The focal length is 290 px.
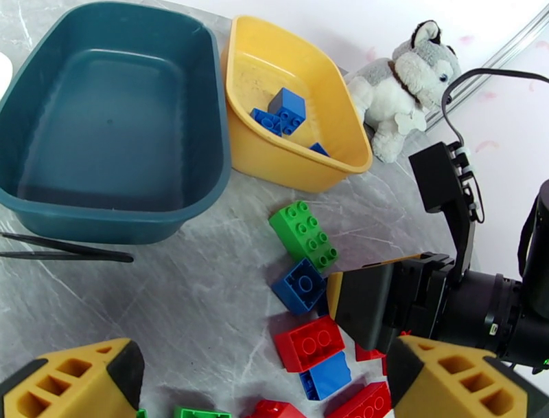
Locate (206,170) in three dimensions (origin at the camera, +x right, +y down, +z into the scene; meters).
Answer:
(-0.041, -0.030, 0.191)

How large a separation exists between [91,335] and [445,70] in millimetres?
468

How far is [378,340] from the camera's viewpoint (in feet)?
0.545

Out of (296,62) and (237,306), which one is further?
(296,62)

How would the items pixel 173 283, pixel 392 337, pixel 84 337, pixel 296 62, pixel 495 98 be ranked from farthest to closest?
pixel 495 98 → pixel 296 62 → pixel 173 283 → pixel 392 337 → pixel 84 337

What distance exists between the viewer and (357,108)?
0.395m

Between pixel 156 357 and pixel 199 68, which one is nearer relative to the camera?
pixel 156 357

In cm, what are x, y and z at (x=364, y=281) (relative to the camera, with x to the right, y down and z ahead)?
(6.2, 4.2, 17.5)

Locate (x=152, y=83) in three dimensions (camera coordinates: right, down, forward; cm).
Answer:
(-11.8, -13.5, 25.5)

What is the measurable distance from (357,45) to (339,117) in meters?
0.310

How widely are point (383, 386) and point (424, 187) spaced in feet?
0.577

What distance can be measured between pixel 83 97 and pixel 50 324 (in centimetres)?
19.4

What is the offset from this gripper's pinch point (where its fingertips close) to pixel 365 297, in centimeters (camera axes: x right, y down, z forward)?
(6.1, 0.4, 8.3)

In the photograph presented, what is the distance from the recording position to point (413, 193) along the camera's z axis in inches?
17.59

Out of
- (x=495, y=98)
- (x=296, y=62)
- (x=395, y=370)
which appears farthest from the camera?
(x=495, y=98)

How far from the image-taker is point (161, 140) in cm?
23.1

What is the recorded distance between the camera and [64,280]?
14.7 cm

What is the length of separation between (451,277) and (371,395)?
4.95 inches

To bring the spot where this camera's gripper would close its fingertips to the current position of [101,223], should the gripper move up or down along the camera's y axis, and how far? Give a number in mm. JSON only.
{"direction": "up", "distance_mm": 44}

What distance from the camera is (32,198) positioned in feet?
0.493

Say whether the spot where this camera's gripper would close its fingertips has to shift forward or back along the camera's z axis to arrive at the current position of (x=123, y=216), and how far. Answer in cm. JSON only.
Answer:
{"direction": "forward", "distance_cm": 3.4}

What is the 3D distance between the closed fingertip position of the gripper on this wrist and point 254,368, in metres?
0.115

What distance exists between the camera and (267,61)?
376 mm

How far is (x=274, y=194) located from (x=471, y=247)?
18.2 cm

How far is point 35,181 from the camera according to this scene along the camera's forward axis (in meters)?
0.155

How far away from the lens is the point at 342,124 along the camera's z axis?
323 mm

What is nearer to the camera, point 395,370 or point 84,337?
point 395,370
